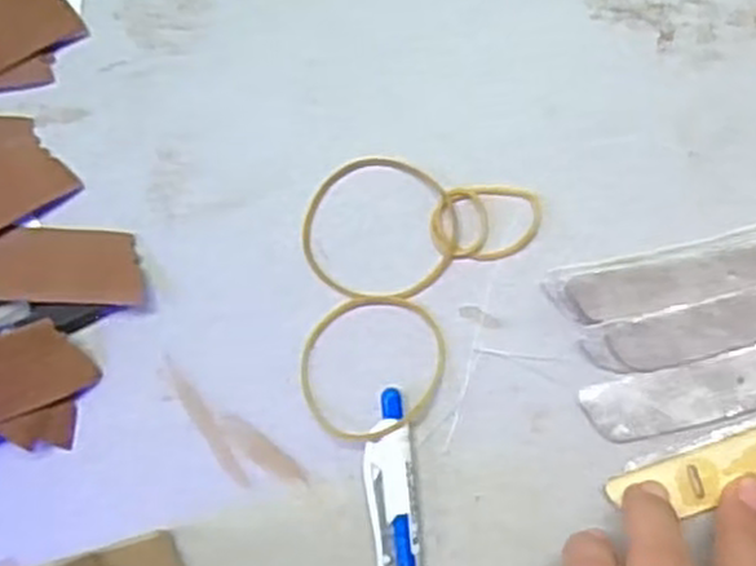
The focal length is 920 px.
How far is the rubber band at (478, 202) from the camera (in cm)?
28.4
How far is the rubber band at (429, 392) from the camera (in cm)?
28.3
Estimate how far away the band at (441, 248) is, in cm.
28.7
